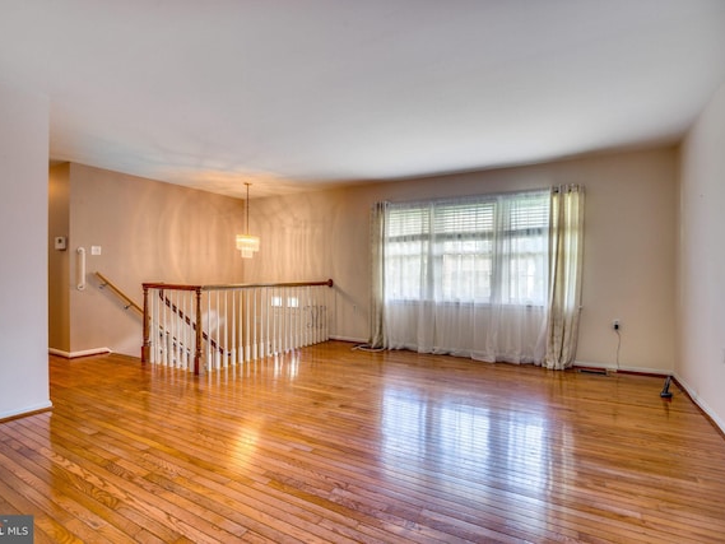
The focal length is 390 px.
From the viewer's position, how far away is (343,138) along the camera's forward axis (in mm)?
3959

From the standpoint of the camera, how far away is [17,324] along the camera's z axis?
9.61ft

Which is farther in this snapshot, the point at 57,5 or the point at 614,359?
the point at 614,359

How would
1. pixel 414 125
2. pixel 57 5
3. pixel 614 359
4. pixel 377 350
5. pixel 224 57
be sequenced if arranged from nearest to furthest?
1. pixel 57 5
2. pixel 224 57
3. pixel 414 125
4. pixel 614 359
5. pixel 377 350

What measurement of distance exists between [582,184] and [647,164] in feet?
2.09

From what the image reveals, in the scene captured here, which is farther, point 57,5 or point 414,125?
point 414,125

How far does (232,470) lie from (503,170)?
4585 mm

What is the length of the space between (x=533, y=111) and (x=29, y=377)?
462cm

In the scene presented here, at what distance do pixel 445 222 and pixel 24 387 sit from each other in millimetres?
4782

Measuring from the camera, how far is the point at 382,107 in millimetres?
3218

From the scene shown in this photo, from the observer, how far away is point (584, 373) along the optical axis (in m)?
4.48

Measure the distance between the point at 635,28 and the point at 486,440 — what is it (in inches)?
104

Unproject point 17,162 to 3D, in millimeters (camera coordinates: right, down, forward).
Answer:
(-2656, -842, 2918)

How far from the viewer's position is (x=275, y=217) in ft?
22.9

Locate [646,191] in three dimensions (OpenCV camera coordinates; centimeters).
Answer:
(315, -89, 439)

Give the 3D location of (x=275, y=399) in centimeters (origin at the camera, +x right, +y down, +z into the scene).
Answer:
(-78, 114, 347)

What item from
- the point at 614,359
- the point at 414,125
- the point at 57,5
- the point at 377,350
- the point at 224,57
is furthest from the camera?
the point at 377,350

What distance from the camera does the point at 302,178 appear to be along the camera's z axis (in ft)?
18.8

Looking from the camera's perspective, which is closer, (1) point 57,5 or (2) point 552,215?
(1) point 57,5

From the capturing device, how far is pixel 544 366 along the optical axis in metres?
4.80

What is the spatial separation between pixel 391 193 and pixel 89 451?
472 centimetres

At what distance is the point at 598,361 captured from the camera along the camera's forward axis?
183 inches

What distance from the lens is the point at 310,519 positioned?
1.80m
